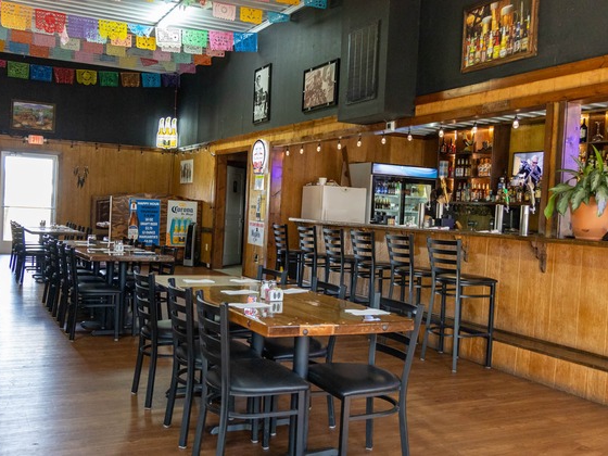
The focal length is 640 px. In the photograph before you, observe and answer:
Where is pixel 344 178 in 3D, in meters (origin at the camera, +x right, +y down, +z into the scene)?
(0.69, -0.84, 10.97)

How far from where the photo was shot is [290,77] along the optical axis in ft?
34.1

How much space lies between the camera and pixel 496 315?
240 inches

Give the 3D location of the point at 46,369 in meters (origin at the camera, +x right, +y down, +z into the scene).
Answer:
(-1.99, 1.09, 4.93)

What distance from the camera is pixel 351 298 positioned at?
19.7 feet

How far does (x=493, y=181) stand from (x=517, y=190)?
508mm

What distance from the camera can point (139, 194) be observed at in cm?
1424

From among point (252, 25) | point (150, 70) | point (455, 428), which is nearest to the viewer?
point (455, 428)

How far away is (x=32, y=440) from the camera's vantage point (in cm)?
348

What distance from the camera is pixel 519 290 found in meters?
5.86

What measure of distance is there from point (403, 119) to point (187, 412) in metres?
5.16

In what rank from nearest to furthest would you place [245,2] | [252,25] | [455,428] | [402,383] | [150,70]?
[402,383] < [455,428] < [245,2] < [252,25] < [150,70]

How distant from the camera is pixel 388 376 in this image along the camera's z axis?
3.42 meters

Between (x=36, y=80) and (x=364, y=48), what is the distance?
31.7 feet

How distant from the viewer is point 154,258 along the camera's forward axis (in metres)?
6.35

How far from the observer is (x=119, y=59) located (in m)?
14.3

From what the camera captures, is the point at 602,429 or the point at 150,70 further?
the point at 150,70

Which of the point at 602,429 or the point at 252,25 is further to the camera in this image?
the point at 252,25

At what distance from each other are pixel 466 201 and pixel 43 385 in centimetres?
682

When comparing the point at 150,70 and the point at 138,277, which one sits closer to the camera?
the point at 138,277

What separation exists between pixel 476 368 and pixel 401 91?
336 cm

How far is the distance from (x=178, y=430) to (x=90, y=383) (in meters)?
1.16

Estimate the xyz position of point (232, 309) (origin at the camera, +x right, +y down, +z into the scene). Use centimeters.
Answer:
(-37, 43, 337)
